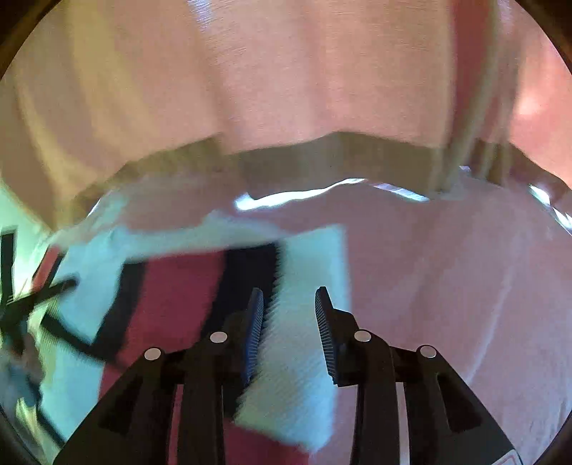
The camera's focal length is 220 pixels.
Give me the depth of the point at (x=384, y=205). Tell me briefly.
Somewhere near 22.5 cm.
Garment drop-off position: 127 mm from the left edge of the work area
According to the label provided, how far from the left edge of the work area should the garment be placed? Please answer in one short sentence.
The garment should be placed 127 mm from the left edge of the work area.
Does the camera see the point at (x=223, y=336) at a greater distance than the point at (x=250, y=70)?
no
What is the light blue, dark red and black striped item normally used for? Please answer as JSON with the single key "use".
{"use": "wearing as clothing"}
Quick one: depth of the point at (x=371, y=137)? Tell me briefly.
About 20.2 cm from the camera.
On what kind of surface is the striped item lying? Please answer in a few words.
A pink fabric-covered surface
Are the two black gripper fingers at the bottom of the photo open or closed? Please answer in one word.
Open
Hey, which is nearer the camera, the point at (x=399, y=154) or the sweater located at (x=300, y=322)? Tell me briefly.
The sweater located at (x=300, y=322) is closest.
